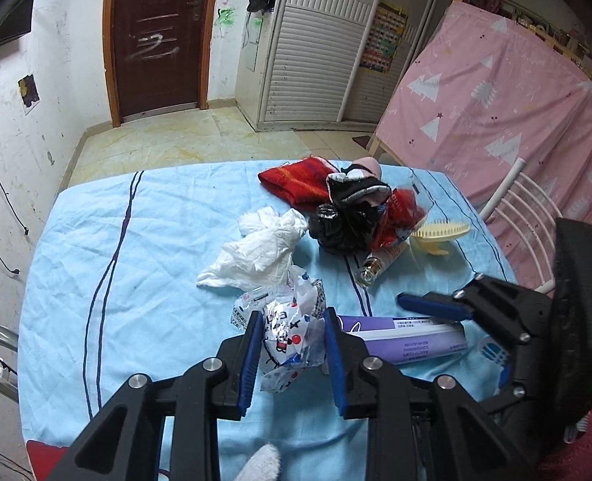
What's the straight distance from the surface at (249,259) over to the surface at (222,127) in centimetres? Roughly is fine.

194 cm

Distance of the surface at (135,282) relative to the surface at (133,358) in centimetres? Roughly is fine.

6 cm

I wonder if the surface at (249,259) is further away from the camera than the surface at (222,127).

Nope

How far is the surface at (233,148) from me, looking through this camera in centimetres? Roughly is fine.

160 cm

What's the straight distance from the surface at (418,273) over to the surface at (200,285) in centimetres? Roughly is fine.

20 cm

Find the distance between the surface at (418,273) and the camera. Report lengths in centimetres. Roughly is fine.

22 cm

